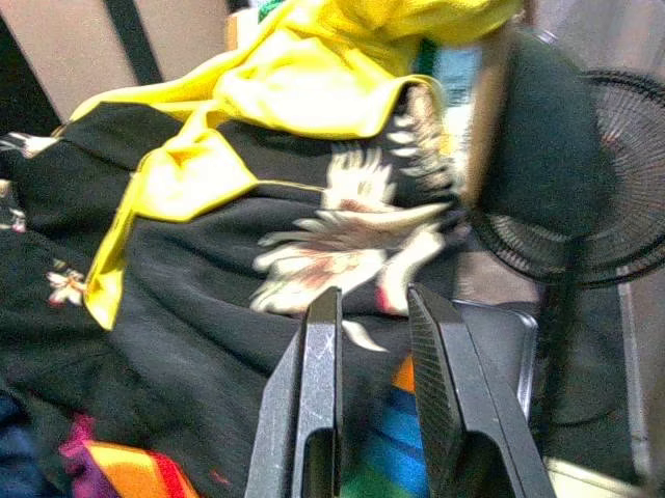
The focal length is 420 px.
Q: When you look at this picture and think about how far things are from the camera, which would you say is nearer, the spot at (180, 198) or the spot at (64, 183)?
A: the spot at (180, 198)
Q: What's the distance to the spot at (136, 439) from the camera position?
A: 147 millimetres
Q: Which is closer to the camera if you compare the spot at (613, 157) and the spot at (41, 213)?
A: the spot at (41, 213)
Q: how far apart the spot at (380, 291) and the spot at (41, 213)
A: 227 millimetres
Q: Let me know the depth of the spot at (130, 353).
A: 170 millimetres
